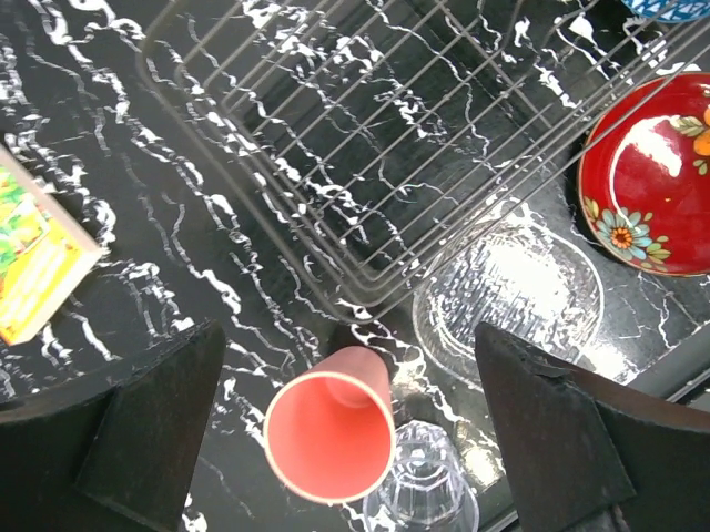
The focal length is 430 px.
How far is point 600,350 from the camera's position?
0.37m

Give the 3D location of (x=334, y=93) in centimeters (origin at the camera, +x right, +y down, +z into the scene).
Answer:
(-2.0, -16.0, 39.0)

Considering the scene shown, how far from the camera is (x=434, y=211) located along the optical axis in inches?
15.14

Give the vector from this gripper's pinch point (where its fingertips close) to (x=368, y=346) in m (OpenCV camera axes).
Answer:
(0.013, 0.051, 0.252)

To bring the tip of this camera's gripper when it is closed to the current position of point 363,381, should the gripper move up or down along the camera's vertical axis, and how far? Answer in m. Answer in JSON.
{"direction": "down", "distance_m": 0.053}

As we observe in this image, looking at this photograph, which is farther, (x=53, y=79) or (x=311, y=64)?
(x=53, y=79)

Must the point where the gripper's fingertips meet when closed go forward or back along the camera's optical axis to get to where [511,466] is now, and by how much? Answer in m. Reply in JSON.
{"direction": "back", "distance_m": 0.035}

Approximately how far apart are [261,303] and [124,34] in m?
0.29

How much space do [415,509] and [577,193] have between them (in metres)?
0.32

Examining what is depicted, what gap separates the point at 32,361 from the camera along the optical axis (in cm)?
45.5

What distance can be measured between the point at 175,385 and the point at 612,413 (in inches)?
3.74

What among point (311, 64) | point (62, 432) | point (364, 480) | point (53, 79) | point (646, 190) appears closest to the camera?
point (62, 432)

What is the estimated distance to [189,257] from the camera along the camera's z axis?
0.42 metres

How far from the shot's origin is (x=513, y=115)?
36.9 centimetres

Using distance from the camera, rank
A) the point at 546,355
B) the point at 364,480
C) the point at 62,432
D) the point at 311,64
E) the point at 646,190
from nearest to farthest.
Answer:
the point at 62,432, the point at 546,355, the point at 364,480, the point at 646,190, the point at 311,64

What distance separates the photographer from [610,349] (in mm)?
370

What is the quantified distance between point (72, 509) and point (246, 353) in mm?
355

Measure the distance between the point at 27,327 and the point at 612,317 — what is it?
0.55 metres

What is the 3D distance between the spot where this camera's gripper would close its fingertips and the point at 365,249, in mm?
250

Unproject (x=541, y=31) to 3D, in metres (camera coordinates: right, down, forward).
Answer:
(0.156, -0.201, 0.361)

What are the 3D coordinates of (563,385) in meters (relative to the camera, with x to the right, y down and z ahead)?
(0.042, 0.023, 0.088)

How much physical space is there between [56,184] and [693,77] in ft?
1.91

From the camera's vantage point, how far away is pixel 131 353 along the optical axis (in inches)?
17.22

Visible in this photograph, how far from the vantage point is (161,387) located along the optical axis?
0.10 metres

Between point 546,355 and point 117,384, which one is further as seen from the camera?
point 546,355

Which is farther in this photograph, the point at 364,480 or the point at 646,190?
the point at 646,190

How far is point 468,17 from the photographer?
369 mm
